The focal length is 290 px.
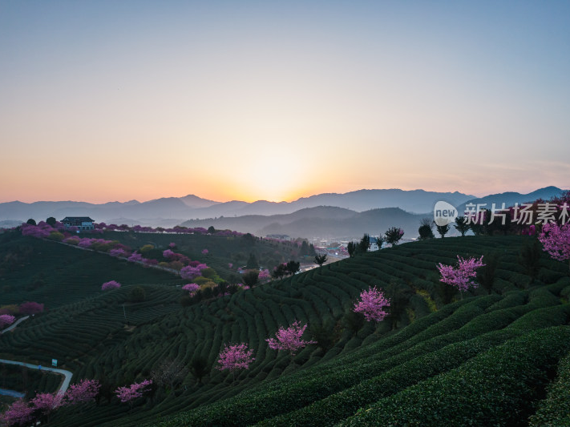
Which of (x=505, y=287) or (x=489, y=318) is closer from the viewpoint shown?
(x=489, y=318)

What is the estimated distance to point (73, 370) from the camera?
56139 mm

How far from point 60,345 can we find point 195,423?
71.5 metres

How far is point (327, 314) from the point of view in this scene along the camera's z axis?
39.5 m

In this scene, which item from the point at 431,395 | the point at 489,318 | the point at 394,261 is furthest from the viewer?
the point at 394,261

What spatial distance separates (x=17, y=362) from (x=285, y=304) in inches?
2289

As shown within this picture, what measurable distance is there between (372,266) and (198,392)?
34531 mm

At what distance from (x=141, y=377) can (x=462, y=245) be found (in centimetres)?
5336

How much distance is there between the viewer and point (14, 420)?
1471 inches

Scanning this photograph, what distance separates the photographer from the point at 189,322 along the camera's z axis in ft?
189

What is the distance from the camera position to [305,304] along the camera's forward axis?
46.2 meters

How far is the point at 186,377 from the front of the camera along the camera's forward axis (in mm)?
36105

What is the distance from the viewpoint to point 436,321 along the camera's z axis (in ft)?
75.0

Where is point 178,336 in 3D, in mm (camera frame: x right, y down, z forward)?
(-19097, 22169, 53010)

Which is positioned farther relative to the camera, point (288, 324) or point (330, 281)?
point (330, 281)

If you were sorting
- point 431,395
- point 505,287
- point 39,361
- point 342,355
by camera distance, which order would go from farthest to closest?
1. point 39,361
2. point 505,287
3. point 342,355
4. point 431,395

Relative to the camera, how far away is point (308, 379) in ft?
47.2

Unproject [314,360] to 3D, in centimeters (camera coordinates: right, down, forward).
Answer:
(281, 1383, 2723)

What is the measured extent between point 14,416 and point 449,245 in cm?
6794

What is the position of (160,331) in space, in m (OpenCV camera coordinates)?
(-25.01, 23.92, 59.61)

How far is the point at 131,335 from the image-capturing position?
64285 mm

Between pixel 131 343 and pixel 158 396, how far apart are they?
29.5 meters

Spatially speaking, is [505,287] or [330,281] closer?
[505,287]
